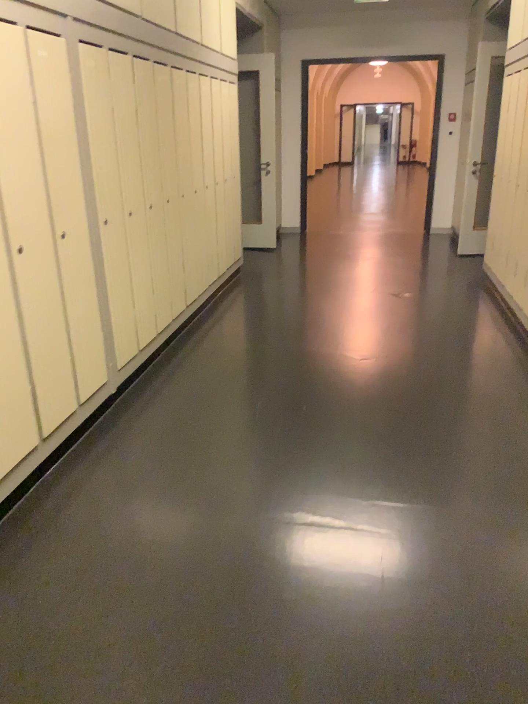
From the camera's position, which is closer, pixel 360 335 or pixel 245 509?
pixel 245 509

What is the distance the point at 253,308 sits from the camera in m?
4.81

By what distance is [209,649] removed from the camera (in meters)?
1.67

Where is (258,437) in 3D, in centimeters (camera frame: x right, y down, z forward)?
(-2, 45, 281)

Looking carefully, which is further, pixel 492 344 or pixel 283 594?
pixel 492 344

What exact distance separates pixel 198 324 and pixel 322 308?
1.03 m

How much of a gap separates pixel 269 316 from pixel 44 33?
2.64 meters

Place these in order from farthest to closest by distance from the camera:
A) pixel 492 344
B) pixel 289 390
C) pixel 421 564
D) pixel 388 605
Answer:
pixel 492 344
pixel 289 390
pixel 421 564
pixel 388 605

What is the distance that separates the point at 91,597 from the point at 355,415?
1.58 m

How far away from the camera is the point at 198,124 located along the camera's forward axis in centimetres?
436

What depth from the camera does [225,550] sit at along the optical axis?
2.06 meters

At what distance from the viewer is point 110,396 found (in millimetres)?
3168

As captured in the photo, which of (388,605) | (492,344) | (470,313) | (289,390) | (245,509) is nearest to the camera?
(388,605)

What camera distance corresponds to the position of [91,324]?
2.82 metres

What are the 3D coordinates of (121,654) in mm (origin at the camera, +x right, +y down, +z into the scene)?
(-398, 871, 1650)

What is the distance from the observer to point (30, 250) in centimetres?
226

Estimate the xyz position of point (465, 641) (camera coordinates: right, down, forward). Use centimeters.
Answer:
(57, 84, 167)

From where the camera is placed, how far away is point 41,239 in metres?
2.34

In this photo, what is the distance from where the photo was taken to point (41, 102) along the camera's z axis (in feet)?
7.56

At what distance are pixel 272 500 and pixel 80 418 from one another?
102cm

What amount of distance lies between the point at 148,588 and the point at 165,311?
2.23 metres

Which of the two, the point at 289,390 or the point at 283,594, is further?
the point at 289,390

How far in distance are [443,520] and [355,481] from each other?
394mm
